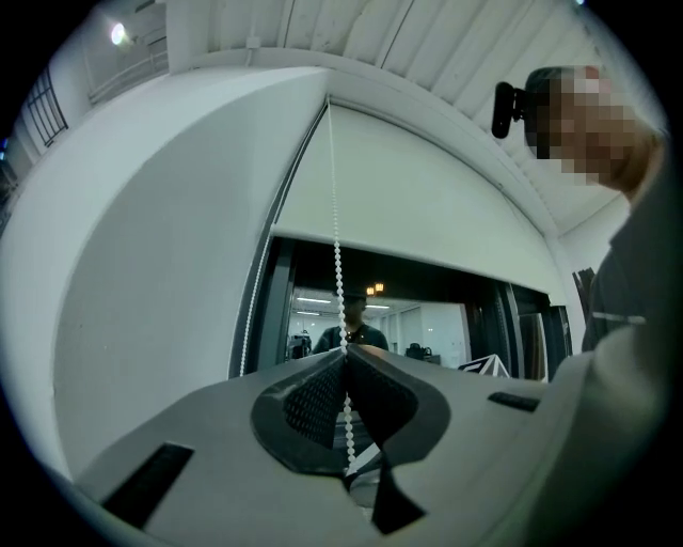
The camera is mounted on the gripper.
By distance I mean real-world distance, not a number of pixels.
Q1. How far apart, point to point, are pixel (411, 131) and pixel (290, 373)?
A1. 130.5 centimeters

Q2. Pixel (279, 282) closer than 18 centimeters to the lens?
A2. nope

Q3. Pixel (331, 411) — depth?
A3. 7.9 centimeters

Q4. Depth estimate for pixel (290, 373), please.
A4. 6.9 centimeters

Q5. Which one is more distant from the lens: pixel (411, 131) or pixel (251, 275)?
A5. pixel (411, 131)

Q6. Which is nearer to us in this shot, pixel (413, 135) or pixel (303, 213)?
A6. pixel (303, 213)

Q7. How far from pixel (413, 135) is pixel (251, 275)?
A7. 121.0 centimeters

